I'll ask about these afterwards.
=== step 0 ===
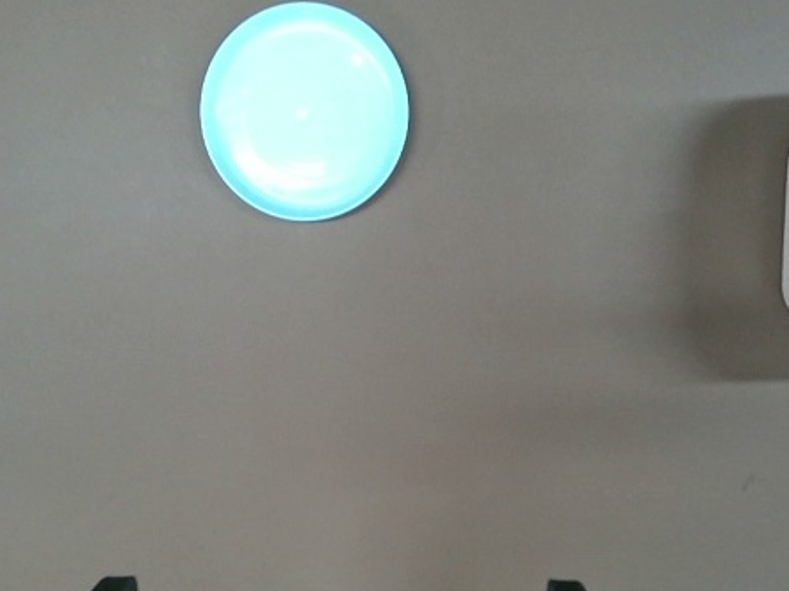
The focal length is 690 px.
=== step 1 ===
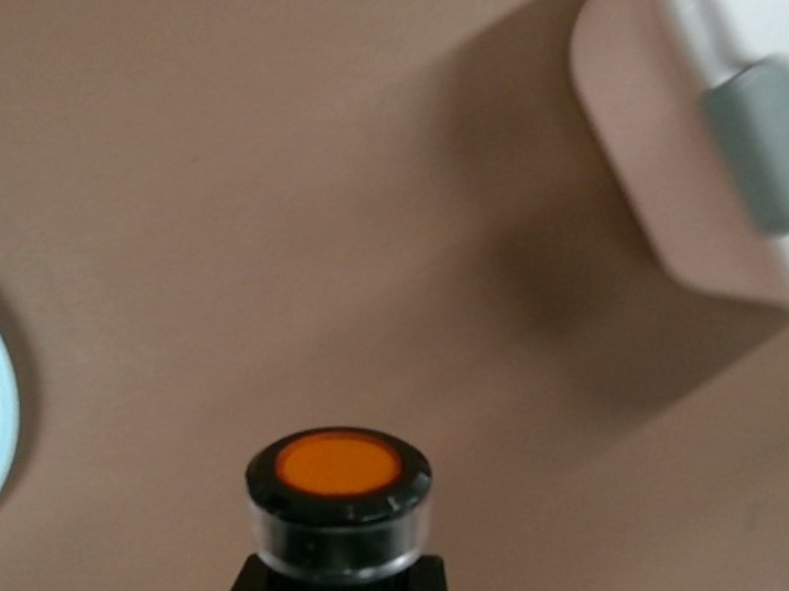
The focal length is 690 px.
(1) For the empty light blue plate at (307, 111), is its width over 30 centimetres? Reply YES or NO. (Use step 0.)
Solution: NO
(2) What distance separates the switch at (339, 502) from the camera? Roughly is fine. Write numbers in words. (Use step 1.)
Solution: thirteen centimetres
